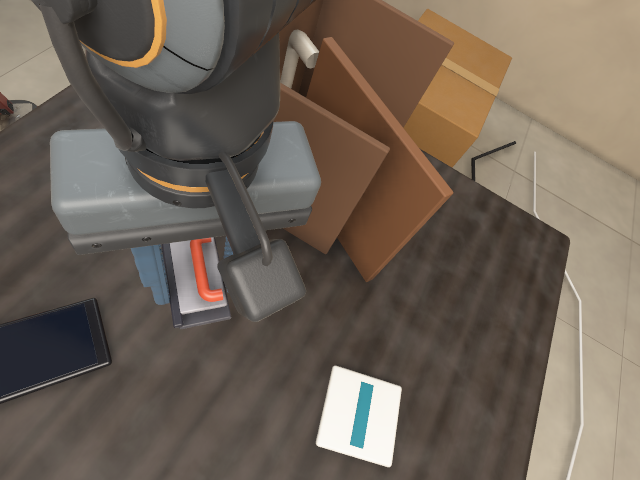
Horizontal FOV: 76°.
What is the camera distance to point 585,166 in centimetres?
199.7

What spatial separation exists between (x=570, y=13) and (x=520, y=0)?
20.4cm

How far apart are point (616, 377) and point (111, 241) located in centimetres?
178.1

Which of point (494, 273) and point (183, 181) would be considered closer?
point (183, 181)

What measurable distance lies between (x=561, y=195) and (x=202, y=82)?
2075 mm

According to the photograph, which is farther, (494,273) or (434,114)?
(434,114)

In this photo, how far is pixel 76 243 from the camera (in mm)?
206

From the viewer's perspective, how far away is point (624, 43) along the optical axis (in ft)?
5.475

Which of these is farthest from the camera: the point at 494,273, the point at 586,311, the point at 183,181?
the point at 586,311

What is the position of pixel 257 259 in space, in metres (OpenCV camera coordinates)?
(-0.022, 0.007, 0.144)

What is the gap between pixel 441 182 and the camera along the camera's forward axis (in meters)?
0.384

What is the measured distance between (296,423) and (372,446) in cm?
8.9

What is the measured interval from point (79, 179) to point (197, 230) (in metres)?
0.063

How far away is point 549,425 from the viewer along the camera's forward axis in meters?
1.314

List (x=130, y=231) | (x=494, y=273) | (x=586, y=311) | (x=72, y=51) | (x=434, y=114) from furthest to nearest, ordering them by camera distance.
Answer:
(x=586, y=311) → (x=434, y=114) → (x=494, y=273) → (x=130, y=231) → (x=72, y=51)

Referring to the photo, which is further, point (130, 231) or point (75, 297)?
point (75, 297)

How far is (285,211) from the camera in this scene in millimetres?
239

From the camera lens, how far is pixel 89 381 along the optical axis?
425mm

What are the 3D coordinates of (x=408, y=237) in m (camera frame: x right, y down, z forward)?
(0.096, -0.003, 0.447)

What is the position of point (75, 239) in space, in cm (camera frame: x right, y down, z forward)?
(-12.1, 0.0, 20.3)

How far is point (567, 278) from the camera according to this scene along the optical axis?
158.7cm

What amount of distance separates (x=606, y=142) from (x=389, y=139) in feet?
6.848

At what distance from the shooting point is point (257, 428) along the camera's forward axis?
444mm
